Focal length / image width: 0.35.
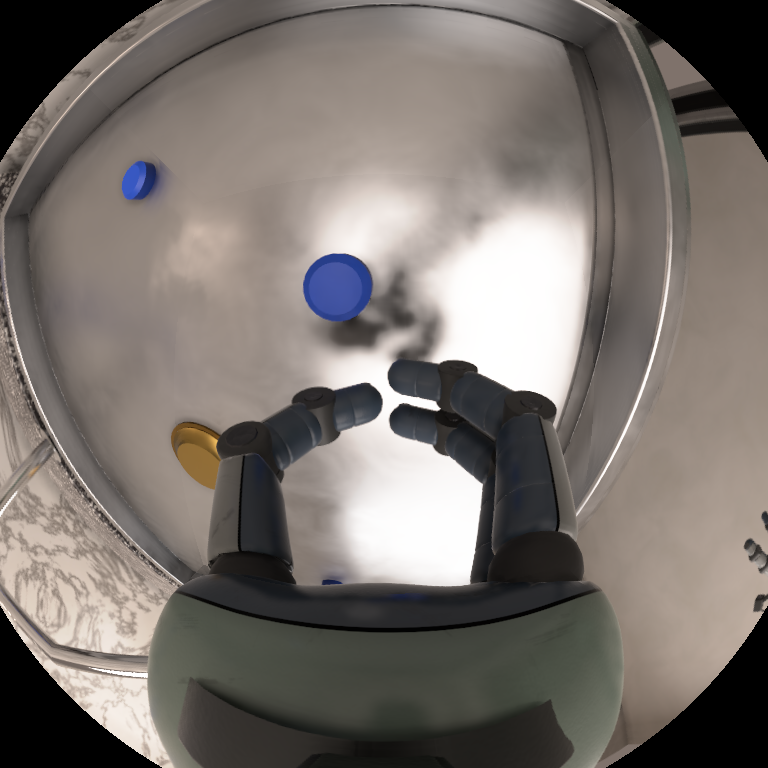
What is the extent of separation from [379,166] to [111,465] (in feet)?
1.530

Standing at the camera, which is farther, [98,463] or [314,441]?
[98,463]

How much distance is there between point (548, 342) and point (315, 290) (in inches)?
5.45

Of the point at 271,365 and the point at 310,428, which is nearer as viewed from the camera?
the point at 310,428

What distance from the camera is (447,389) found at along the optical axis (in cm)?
9.8

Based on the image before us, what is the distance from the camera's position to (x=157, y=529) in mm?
300

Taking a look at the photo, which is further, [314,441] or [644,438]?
[644,438]

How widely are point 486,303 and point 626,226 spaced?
0.377ft

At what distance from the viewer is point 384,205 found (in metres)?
0.112

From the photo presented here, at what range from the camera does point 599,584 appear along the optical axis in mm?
1075

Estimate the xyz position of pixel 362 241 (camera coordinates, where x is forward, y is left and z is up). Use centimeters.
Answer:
(12.1, 1.1, 7.2)

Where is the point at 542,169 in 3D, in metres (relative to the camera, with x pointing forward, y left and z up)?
(0.095, -0.088, 0.119)

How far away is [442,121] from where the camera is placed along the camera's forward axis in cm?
8.7

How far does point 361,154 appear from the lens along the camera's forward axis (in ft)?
0.324

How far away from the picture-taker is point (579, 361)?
0.493 ft

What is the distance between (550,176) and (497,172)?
3.4 cm

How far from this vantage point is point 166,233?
4.36 inches

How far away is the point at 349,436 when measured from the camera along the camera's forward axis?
178 mm

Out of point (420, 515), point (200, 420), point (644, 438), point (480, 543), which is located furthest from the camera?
point (644, 438)

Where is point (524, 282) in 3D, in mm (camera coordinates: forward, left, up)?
(128, -78, 57)

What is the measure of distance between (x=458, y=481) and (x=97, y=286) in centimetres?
35.0

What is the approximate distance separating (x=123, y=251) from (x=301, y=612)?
0.237 m

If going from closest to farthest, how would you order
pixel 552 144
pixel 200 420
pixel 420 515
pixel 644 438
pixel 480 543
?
pixel 480 543 → pixel 552 144 → pixel 200 420 → pixel 420 515 → pixel 644 438
